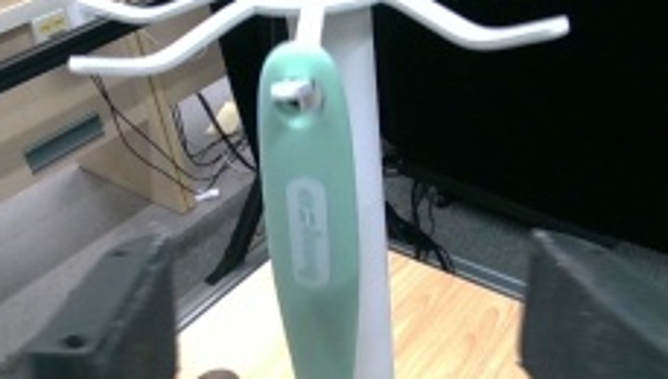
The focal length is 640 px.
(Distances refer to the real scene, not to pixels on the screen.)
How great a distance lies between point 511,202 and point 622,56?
0.475m

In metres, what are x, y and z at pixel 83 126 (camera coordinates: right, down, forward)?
(-0.627, -0.156, 1.551)

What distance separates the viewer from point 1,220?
1937 millimetres

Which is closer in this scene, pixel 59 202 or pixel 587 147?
pixel 587 147

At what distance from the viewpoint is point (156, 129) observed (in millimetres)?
1739

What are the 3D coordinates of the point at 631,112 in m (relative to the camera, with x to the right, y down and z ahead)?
(0.563, -0.144, 1.265)

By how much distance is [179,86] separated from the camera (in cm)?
175.6

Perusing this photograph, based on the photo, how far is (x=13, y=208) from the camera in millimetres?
1984

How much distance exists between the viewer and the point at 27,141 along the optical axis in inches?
56.73

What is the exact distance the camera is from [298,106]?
9.9 cm

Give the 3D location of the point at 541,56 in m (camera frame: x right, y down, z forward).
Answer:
(0.407, -0.261, 1.316)

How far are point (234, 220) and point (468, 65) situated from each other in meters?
0.795

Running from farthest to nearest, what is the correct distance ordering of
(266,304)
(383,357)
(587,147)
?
(587,147), (266,304), (383,357)

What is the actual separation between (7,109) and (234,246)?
0.637 meters

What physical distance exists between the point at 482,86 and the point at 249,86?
1.885 ft

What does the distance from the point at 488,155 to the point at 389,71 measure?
316mm

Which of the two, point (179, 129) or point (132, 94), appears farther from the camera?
point (179, 129)

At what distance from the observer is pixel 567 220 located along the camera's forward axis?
4.932 feet

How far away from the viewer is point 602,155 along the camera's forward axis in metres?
1.360

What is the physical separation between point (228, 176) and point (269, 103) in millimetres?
1952

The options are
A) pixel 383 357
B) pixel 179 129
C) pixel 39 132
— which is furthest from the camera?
pixel 179 129

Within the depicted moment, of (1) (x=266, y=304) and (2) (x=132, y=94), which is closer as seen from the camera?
(1) (x=266, y=304)

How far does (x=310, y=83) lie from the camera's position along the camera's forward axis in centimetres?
9.8
